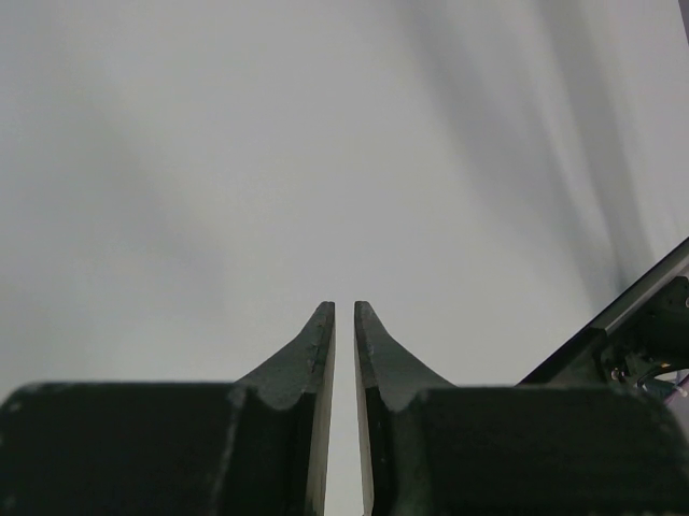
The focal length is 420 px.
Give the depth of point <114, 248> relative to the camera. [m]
0.269 metres.
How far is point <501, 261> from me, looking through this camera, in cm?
41.7 centimetres.
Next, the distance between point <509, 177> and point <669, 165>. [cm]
29.5 centimetres.
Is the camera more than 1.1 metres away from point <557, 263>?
No.
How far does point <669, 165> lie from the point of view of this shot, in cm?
54.6 centimetres.
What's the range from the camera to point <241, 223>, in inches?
11.9 inches.
